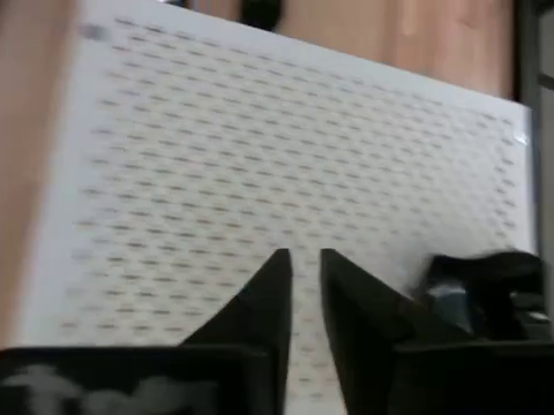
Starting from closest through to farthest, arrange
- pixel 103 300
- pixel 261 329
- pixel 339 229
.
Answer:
pixel 261 329
pixel 103 300
pixel 339 229

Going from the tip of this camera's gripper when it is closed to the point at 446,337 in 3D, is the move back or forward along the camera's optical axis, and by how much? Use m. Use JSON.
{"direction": "back", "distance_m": 0.049}

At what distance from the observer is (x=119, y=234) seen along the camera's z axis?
0.188 m

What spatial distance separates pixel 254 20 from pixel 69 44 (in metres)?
0.182

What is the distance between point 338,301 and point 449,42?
20.18 inches

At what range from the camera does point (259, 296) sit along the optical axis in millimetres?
75

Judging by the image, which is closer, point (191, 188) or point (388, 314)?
point (388, 314)

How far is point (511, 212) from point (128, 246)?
26.0 cm

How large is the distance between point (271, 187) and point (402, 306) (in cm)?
15.2

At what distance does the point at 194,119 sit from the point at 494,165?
216 mm

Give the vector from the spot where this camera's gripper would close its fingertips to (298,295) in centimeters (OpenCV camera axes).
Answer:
(0.1, 3.2, 10.4)

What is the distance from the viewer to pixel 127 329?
182 mm

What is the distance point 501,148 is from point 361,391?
0.880 feet

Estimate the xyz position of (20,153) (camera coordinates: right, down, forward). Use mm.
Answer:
(-216, -45, 315)

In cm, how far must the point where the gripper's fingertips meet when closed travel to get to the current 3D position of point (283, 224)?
10.8

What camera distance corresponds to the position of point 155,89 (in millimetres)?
205

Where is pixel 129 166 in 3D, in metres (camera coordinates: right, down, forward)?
(-0.076, -0.021, 0.195)

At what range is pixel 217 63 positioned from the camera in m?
0.219

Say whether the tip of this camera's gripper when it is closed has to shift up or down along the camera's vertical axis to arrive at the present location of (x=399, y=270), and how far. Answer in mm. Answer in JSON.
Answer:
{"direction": "down", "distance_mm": 22}

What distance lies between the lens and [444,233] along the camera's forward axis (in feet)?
0.825

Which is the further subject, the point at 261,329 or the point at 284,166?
the point at 284,166

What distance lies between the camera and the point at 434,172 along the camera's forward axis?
256 mm

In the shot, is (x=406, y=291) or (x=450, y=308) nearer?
(x=450, y=308)

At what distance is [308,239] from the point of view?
221 millimetres

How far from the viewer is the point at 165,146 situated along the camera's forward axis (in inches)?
7.98

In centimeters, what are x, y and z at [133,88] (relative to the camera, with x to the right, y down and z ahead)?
(-7.7, -6.4, 20.1)

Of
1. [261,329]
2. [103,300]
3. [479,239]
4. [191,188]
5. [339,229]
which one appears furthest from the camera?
[479,239]
